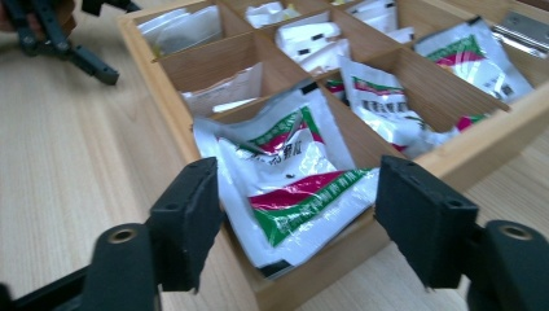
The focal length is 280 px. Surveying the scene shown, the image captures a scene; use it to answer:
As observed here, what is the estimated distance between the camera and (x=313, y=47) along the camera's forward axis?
202 mm

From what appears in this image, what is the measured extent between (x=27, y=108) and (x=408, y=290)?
34.6cm

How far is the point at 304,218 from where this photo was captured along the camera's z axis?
0.100 metres

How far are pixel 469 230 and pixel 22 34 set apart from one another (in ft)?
1.080

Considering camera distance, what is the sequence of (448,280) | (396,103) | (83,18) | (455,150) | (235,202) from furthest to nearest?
(83,18)
(396,103)
(455,150)
(235,202)
(448,280)

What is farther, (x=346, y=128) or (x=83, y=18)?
(x=83, y=18)

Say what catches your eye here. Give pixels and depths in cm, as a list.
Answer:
- white sachet [285,149]: 14.0 cm

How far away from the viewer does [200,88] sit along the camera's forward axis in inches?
7.83

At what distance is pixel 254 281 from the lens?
0.092 m

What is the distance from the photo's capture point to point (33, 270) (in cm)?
16.8

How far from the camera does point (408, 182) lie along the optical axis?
77 millimetres

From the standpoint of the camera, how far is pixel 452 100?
0.528 ft

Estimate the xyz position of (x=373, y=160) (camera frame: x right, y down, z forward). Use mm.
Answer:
(48, 2, 135)

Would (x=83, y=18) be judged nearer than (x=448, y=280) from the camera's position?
No

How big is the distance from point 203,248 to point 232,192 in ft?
0.073

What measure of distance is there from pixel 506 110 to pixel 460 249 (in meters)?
0.110

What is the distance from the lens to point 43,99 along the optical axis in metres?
0.270

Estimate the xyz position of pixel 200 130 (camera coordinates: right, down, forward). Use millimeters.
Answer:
(-33, -11, 127)
